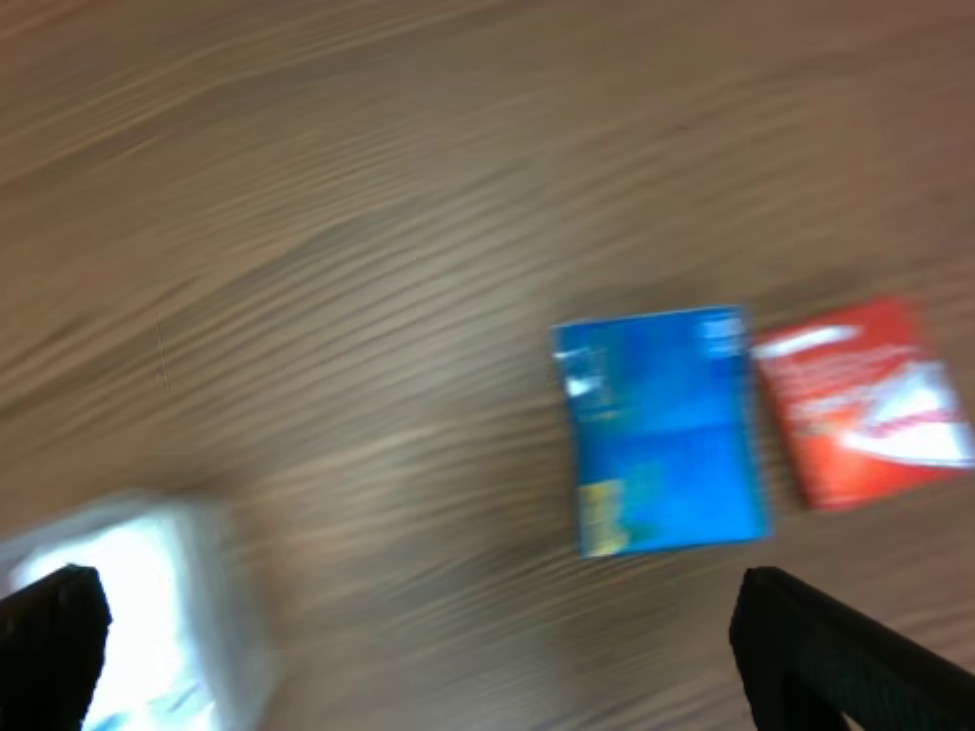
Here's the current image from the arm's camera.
How distant is the blue box at (653, 366) from the gripper fingertips? Answer in a sentence. The blue box at (653, 366) lies roughly 248 millimetres from the fingertips.
Give me the fingertip distance to the red box at (878, 433). Answer in a sentence. The straight-line distance between the gripper tips and the red box at (878, 433) is 297 millimetres.
